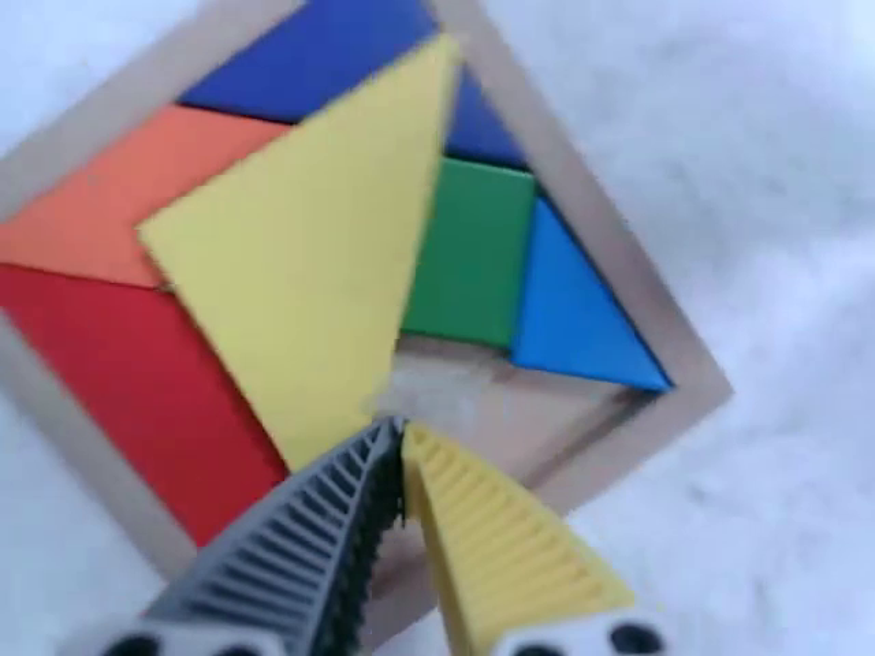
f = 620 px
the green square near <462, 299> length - 0.034 m
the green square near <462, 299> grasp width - 0.020 m
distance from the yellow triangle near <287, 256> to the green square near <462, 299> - 0.035 m
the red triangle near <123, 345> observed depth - 0.122 m
